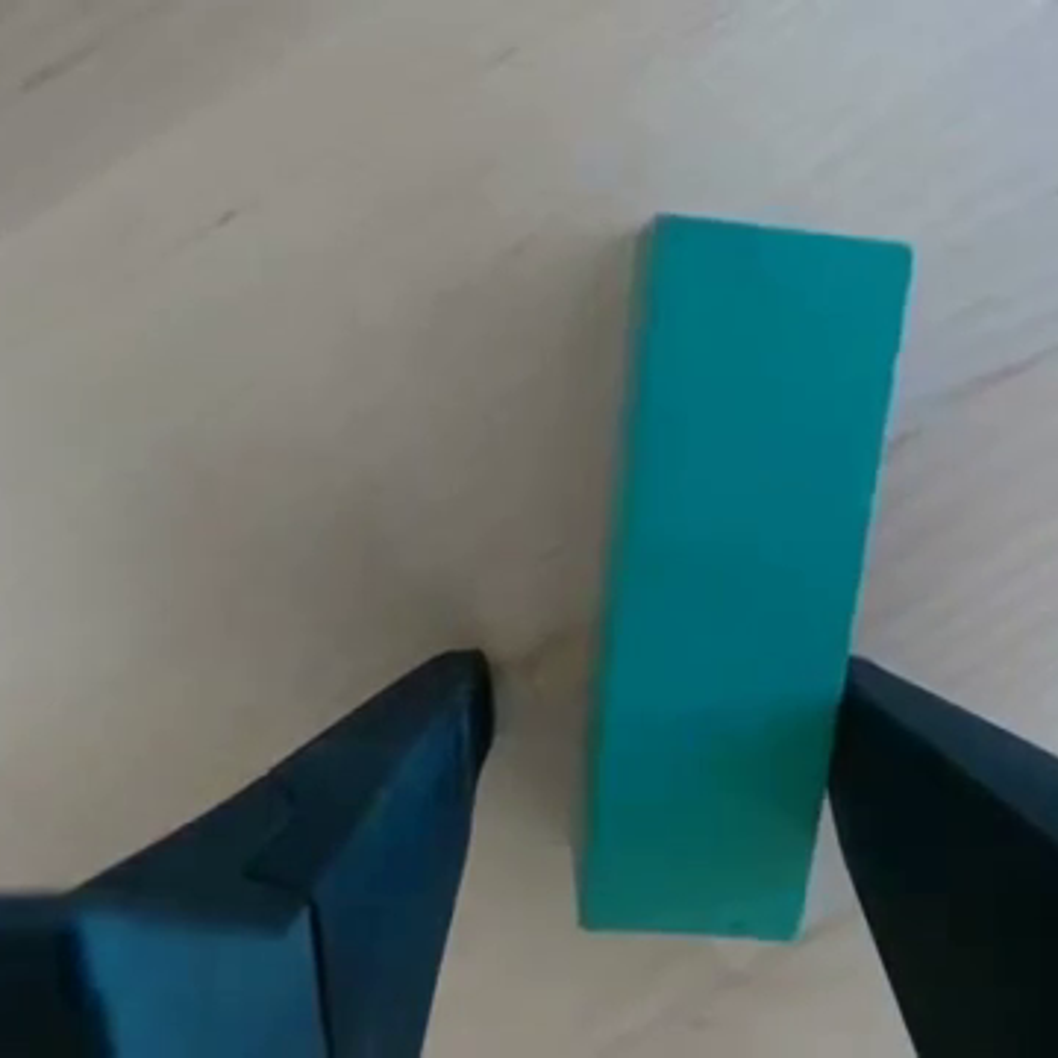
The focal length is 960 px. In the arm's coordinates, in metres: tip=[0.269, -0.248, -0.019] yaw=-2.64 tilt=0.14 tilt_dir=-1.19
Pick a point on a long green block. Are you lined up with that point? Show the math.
Long green block: pixel (742, 559)
Going straight down, the gripper lands at: (661, 686)
Offset right in the image ≈ 0.005 m
Offset up in the image ≈ 0.019 m
Image right, in the arm's axes = (cos(yaw), sin(yaw)) = (cos(-2.64), sin(-2.64)) = (-0.877, -0.481)
Image up, in the arm's axes = (-sin(yaw), cos(yaw)) = (0.481, -0.877)
Move = offset right · image right + offset up · image up = 0.005 · (-0.877, -0.481) + 0.019 · (0.481, -0.877) = (0.005, -0.019) m
Goal = tip + move = (0.269, -0.248) + (0.005, -0.019) = (0.274, -0.267) m
Length of the move = √(0.005² + (-0.019)²) = 0.01965 m
Lined up (within 0.02 m)? 0.01965 < 0.02, so yes
